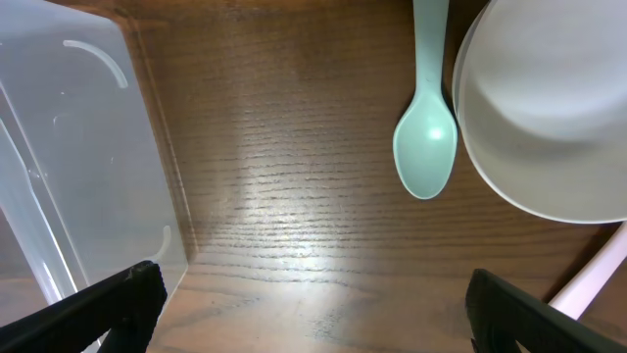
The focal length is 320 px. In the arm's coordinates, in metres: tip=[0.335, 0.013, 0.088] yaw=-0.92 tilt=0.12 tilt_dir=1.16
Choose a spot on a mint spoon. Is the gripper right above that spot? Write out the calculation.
Mint spoon: pixel (427, 137)
Spot straight below the gripper: (321, 178)
Offset right in the picture ≈ 0.056 m
Offset up in the picture ≈ 0.029 m
Picture right, in the arm's axes = (cos(yaw), sin(yaw)) = (cos(-0.92), sin(-0.92)) = (0.606, -0.796)
Picture up, in the arm's axes = (-sin(yaw), cos(yaw)) = (0.796, 0.606)
Move = offset right × picture right + offset up × picture up = 0.056 × (0.606, -0.796) + 0.029 × (0.796, 0.606) = (0.057, -0.027) m
Target = tip + move = (0.335, 0.013) + (0.057, -0.027) = (0.392, -0.014) m
Length of the move = √(0.057² + (-0.027)²) = 0.063 m
Lined up (within 0.02 m)? 0.063 ≥ 0.02, so no
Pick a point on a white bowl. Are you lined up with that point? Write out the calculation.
White bowl: pixel (549, 108)
Spot straight below the gripper: (321, 178)
Offset right in the picture ≈ 0.119 m
Offset up in the picture ≈ 0.044 m
Picture right, in the arm's axes = (cos(yaw), sin(yaw)) = (cos(-0.92), sin(-0.92)) = (0.606, -0.796)
Picture up, in the arm's axes = (-sin(yaw), cos(yaw)) = (0.796, 0.606)
Move = offset right × picture right + offset up × picture up = 0.119 × (0.606, -0.796) + 0.044 × (0.796, 0.606) = (0.107, -0.068) m
Target = tip + move = (0.335, 0.013) + (0.107, -0.068) = (0.442, -0.055) m
Length of the move = √(0.107² + (-0.068)²) = 0.127 m
Lined up (within 0.02 m)? 0.127 ≥ 0.02, so no
